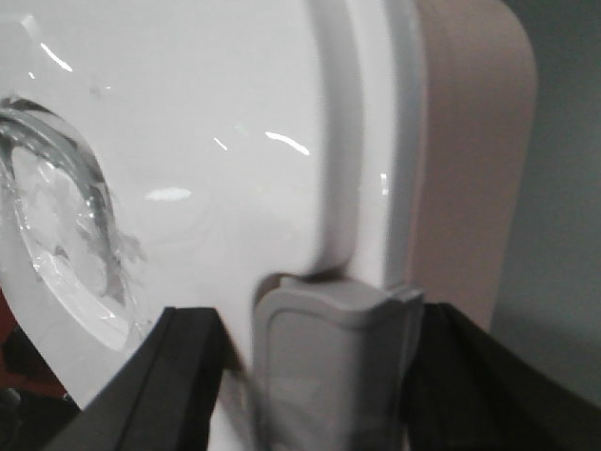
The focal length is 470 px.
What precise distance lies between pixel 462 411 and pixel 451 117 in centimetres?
5.0

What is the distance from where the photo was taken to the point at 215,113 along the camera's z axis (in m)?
0.096

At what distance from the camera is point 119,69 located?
0.380 ft

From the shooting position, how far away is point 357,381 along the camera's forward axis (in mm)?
86

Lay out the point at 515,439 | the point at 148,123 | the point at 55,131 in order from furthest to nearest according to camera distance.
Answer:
the point at 55,131
the point at 148,123
the point at 515,439

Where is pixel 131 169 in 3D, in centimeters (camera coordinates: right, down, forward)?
(-4.6, -1.5, 13.0)

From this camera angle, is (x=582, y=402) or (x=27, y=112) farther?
(x=27, y=112)

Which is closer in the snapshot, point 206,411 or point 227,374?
point 206,411

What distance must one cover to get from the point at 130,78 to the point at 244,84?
0.133 ft

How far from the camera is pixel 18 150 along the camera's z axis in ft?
0.597

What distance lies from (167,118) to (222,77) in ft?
0.078

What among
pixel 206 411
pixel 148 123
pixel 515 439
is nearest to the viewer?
pixel 515 439

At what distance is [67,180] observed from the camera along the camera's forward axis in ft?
0.520

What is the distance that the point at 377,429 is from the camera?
94 millimetres

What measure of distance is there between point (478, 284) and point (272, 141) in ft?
0.222

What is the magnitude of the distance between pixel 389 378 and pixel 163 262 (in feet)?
0.240

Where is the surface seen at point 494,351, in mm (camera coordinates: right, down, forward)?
(36, 23, 90)

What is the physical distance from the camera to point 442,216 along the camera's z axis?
0.095 m

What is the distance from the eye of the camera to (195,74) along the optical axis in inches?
3.76

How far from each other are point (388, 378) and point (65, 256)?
0.566 ft

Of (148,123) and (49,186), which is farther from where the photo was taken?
(49,186)

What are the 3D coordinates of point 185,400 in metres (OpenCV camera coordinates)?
(-0.018, 0.028, 0.078)

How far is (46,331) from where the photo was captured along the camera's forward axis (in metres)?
0.290
